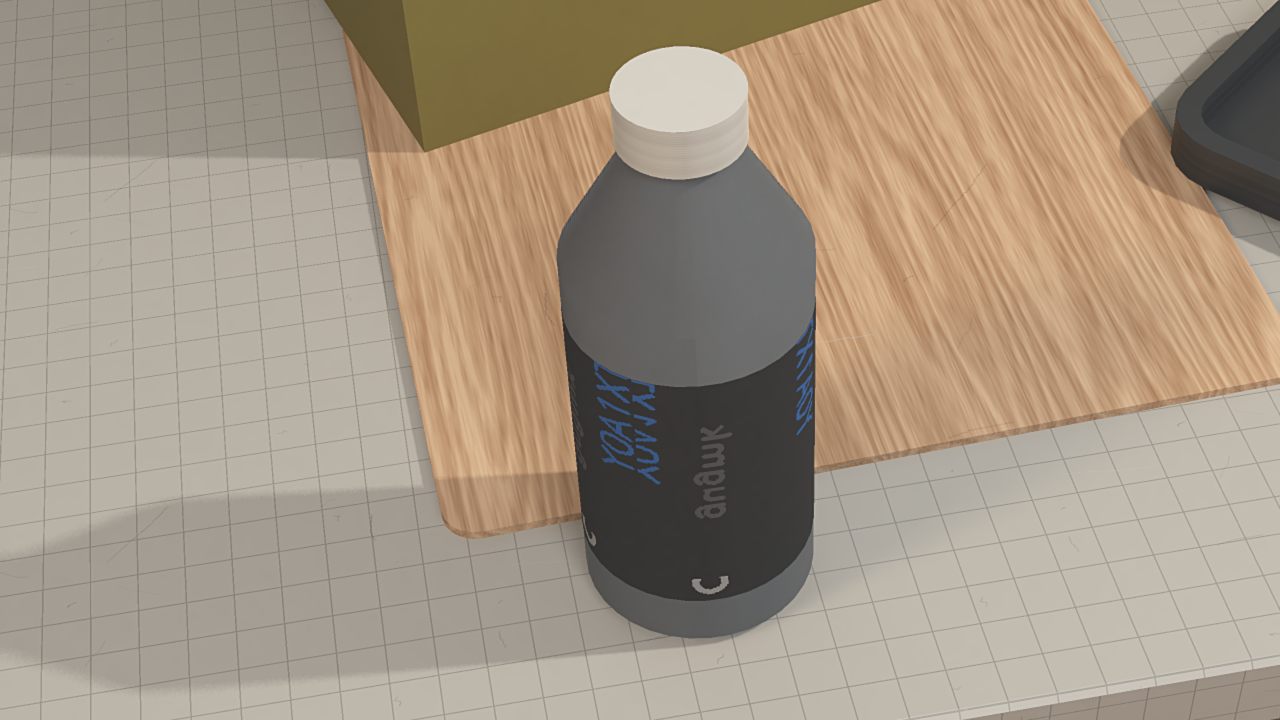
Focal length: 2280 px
Camera distance of the bottle at [691, 357]? Answer in a sentence.
Answer:
I'd say 0.507 m.
Camera distance of the surface at [1265, 150]? Answer in a sentence.
Answer:
I'd say 0.697 m.
Camera distance of the surface at [554, 357]? Answer in a sentence.
Answer:
I'd say 0.652 m.
Camera distance of the surface at [1161, 719]? Answer in a sentence.
Answer:
I'd say 0.576 m.
Camera distance of the surface at [685, 611]? Answer in a sentence.
Answer:
I'd say 0.570 m.
Camera distance of the surface at [746, 384]? Answer in a sentence.
Answer:
I'd say 0.517 m.
How far from the camera would you say the surface at [647, 498] is? Tell me briefly.
Answer:
Roughly 0.543 m from the viewpoint.
How far is the surface at [565, 468] from where the picture was taken? Tell me briefly.
Answer:
Somewhere near 0.621 m.
